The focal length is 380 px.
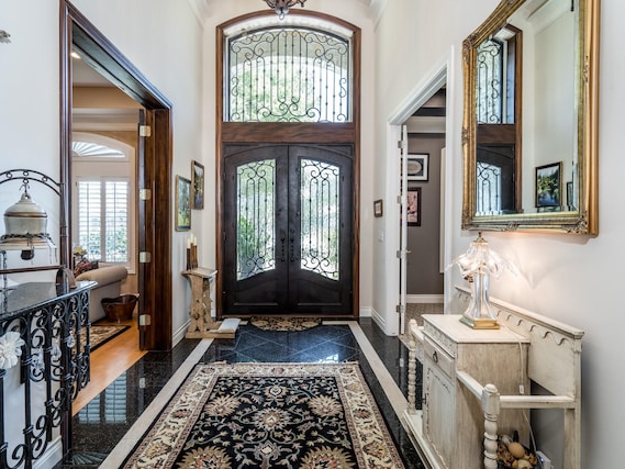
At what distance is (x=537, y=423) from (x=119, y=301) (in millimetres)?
4695

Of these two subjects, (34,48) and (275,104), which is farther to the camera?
(275,104)

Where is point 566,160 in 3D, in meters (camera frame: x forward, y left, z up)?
(1.57, -1.04, 0.30)

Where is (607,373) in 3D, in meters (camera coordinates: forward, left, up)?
(1.39, -1.07, -0.51)

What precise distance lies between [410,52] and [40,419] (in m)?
3.89

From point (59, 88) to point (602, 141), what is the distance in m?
2.58

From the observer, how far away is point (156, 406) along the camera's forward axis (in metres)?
2.59

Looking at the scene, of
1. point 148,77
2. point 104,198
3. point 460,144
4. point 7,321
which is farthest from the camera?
point 104,198

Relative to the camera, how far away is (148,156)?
3.74 m

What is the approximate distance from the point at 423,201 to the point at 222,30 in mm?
3973

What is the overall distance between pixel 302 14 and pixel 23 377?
5207 millimetres

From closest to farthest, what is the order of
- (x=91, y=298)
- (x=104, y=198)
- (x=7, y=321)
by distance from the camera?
(x=7, y=321), (x=91, y=298), (x=104, y=198)

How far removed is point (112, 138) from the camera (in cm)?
607

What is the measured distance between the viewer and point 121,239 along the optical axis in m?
6.21

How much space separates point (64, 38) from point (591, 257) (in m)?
2.76

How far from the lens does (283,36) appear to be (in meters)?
5.35

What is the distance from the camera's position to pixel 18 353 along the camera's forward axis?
1.35m

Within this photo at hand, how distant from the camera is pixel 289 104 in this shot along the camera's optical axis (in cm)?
529

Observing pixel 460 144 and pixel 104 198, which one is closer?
pixel 460 144

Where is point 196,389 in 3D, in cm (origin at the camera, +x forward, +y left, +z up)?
(286, 90, -119)

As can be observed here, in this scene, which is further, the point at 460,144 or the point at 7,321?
the point at 460,144

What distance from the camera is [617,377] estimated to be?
135cm

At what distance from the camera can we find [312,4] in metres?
5.19
